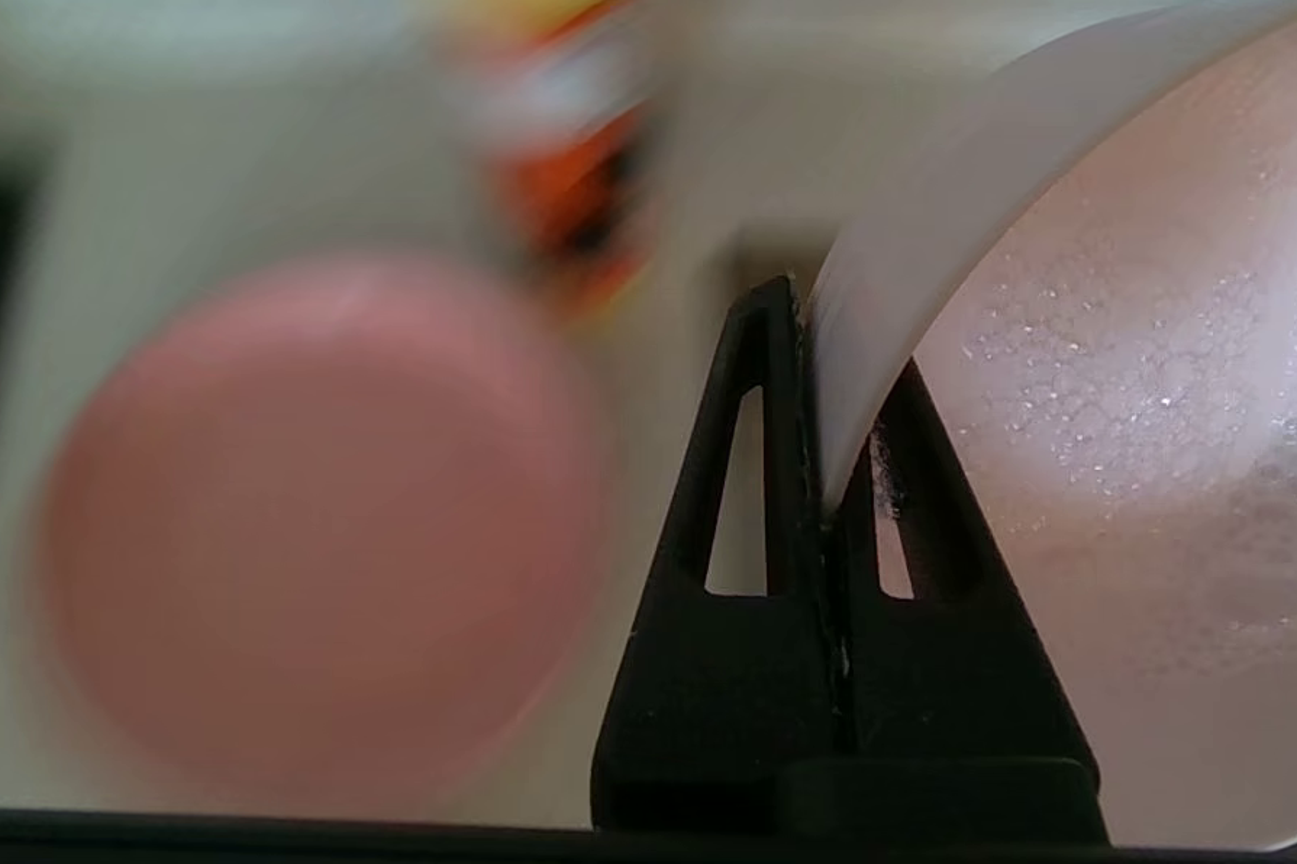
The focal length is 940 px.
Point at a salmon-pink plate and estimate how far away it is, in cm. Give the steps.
Position in the image: (313, 518)
Edges: (35, 525), (600, 541)
Size in the image = sqrt((600 - 35)^2 + (541 - 525)^2) = 565 px
Real size: about 20.7 cm
Depth = focal length * real size / size in the image = 940 * 20.7 / 565 = 34.4 cm
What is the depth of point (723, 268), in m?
0.404
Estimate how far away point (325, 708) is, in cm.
33.3
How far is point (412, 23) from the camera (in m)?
0.447
